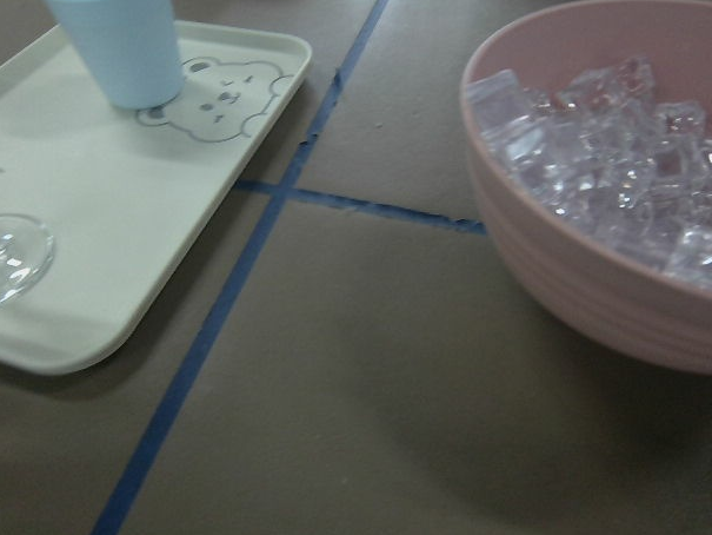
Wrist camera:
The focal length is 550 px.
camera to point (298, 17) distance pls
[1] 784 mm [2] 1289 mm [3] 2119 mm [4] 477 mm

[4] 477 mm

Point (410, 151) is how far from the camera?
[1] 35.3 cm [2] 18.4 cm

[1] 35.3 cm

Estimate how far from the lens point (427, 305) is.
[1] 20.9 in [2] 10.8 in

[2] 10.8 in

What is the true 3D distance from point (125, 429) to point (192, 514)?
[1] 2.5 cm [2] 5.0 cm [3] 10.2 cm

[2] 5.0 cm

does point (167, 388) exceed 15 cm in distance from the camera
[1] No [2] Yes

[2] Yes

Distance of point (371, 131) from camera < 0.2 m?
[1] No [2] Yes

[1] No

